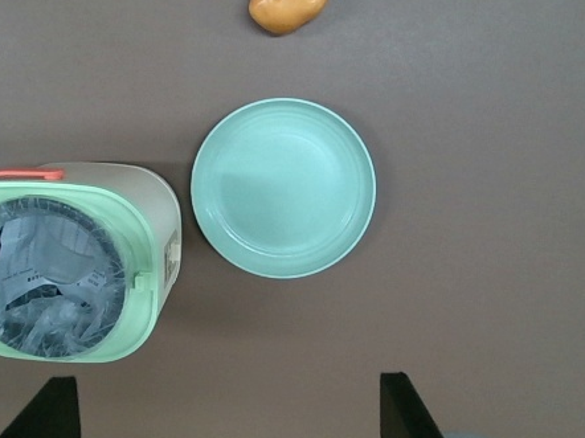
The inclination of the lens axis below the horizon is 75°.
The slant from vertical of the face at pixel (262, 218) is 87°.
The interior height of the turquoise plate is 0.6 inches.
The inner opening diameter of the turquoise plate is 7.4 inches.
